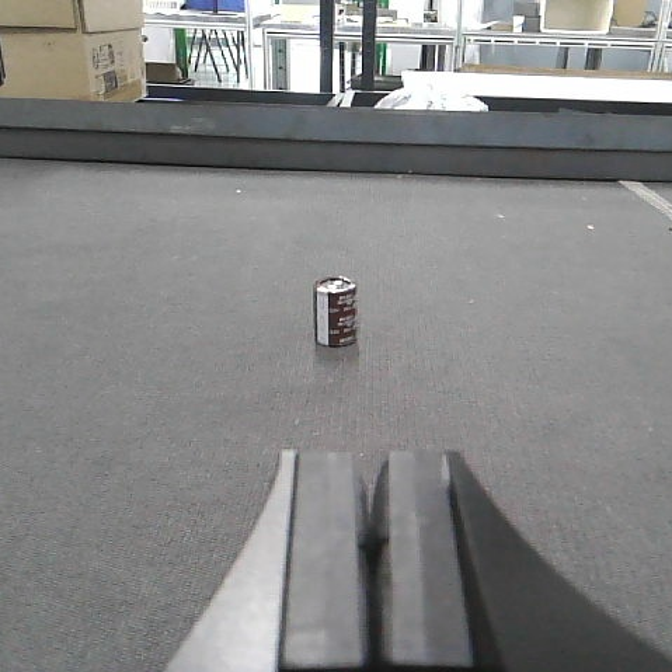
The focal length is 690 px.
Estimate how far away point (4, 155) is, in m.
0.93
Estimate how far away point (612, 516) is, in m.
0.33
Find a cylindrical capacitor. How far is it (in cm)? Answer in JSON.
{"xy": [336, 310], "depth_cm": 46.6}
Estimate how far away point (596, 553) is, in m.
0.31
